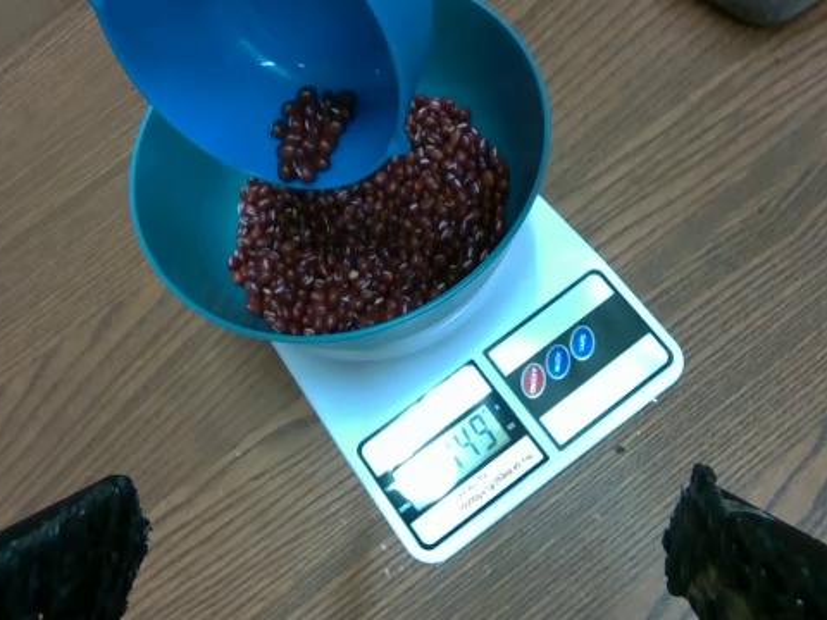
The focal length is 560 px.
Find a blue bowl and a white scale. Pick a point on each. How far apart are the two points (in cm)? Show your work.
Blue bowl: pixel (481, 68), depth ≈ 24.8 cm
White scale: pixel (462, 412), depth ≈ 25.5 cm
Offset across the image ≈ 15.4 cm
Depth offset = 25.5 - 24.8 = 0.7 cm
Straight-line distance = √(offset across the image² + depth offset²) = √(15.4² + 0.7²) = 15.4 cm
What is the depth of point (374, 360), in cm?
26.6
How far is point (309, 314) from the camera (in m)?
0.237
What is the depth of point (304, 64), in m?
0.196
